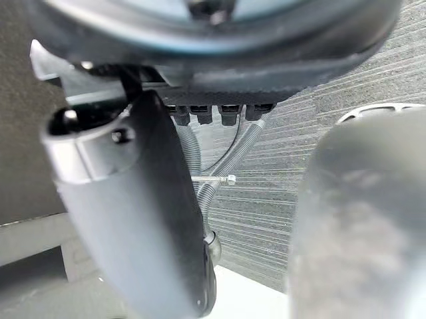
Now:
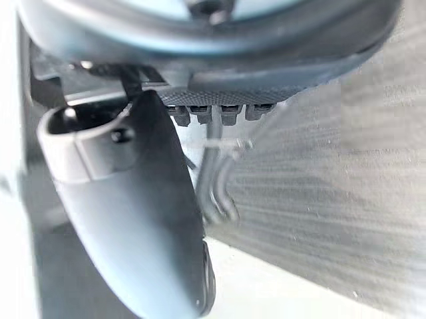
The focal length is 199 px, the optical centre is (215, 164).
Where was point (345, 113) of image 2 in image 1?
[318, 132]
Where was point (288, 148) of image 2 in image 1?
[263, 163]
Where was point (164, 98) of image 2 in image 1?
on the gripper
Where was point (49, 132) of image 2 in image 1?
on the gripper
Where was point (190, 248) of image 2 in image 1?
on the gripper
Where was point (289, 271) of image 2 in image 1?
[267, 283]
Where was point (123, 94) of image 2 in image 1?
on the gripper
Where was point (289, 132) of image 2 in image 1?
[264, 147]
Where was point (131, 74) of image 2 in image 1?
on the gripper
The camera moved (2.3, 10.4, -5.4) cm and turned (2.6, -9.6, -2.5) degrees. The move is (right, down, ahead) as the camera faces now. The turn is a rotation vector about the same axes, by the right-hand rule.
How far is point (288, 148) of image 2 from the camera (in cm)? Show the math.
Same point in image 1: (263, 163)
Lens distortion: small
Corrected for the turn = (263, 163) rotated by (-2.6, 9.6, 2.5) degrees = (300, 175)
Disparity in y = 175 − 148 = 27 px
Pixels from centre = 175 − 164 = 11 px
Depth = (focal length × move down − pixels from centre × move ahead) / disparity = (199 × 10.4 − 11 × (-5.4)) / 27 = (2069.6 − (-59.4)) / 27 = 2129 / 27 = 78.9 cm
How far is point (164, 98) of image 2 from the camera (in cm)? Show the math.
Same point in image 1: it moves with the camera, so can't triangulate
Depth by eye ≈ 8.3 cm
